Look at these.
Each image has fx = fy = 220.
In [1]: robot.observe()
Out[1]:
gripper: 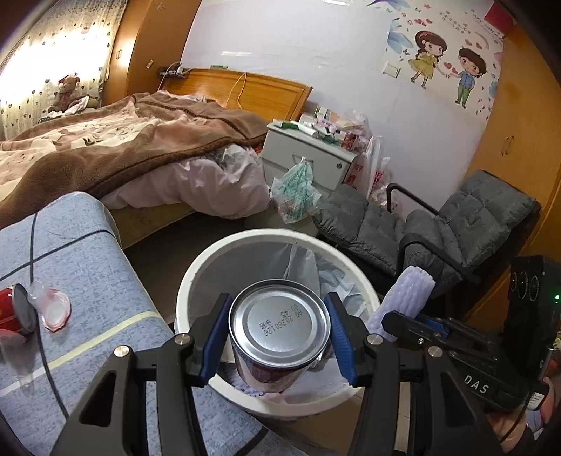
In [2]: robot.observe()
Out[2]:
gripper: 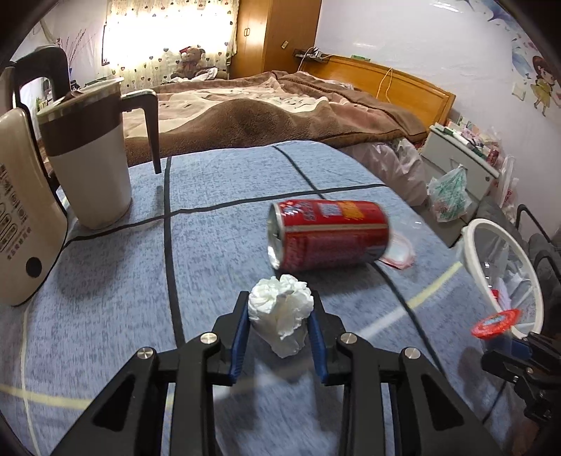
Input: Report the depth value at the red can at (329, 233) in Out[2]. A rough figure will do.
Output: 0.13 metres
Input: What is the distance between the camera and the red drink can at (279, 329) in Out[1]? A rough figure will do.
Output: 0.09 metres
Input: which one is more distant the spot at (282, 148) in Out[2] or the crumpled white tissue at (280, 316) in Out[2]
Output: the spot at (282, 148) in Out[2]
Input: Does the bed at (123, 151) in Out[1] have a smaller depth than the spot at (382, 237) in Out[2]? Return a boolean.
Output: false
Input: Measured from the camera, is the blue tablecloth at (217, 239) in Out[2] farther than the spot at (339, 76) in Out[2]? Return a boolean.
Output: false
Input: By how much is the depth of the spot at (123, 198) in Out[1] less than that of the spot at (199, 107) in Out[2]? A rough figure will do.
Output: 0.16 metres
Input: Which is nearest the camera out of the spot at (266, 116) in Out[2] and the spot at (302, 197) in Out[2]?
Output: the spot at (302, 197) in Out[2]
